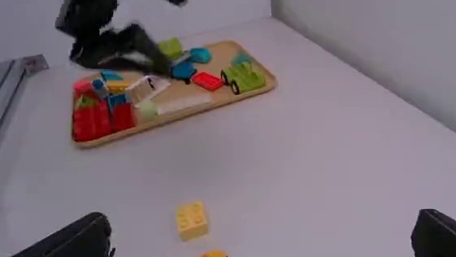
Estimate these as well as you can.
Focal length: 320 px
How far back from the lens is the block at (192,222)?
36.0cm

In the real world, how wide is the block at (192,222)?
3.1cm

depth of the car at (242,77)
61.5cm

